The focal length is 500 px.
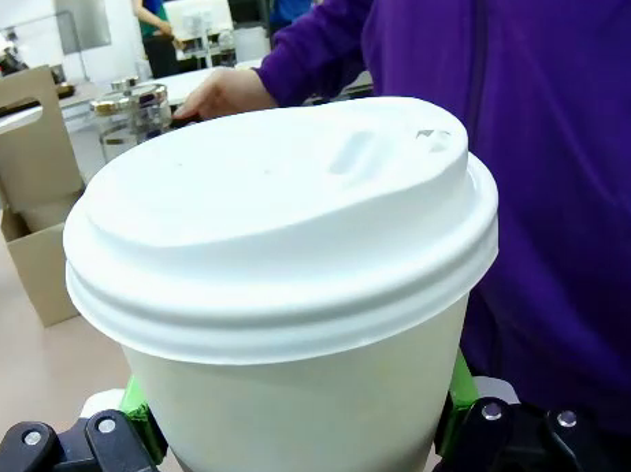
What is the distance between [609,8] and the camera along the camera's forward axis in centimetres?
17.0

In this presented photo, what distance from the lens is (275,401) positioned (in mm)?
79

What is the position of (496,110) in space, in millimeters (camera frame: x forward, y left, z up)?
(229, -89, 60)

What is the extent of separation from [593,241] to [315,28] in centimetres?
40.0

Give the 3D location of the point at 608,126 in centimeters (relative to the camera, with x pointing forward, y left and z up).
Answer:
(18.5, -12.7, 4.5)

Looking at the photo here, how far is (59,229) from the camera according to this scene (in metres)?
0.38

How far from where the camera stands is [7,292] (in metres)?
0.47

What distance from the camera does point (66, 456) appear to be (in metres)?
0.09

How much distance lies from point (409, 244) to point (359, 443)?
0.137ft

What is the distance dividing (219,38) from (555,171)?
5.10 m

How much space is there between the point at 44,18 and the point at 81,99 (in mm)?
4392

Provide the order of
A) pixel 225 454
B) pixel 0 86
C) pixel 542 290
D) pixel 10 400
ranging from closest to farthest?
pixel 225 454, pixel 542 290, pixel 10 400, pixel 0 86

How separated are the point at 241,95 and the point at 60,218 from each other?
9.40 inches

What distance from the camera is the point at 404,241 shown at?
0.07 m

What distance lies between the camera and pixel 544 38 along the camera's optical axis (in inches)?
7.70

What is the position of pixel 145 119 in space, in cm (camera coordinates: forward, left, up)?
(47.9, 17.2, 11.9)

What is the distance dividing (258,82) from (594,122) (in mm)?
407

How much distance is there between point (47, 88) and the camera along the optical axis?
0.42 meters

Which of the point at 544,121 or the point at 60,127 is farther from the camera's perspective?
the point at 60,127

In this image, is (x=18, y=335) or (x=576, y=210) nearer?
(x=576, y=210)

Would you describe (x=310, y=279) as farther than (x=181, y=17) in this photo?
No

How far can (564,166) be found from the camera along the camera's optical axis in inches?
8.07

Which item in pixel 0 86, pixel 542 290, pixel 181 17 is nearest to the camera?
pixel 542 290
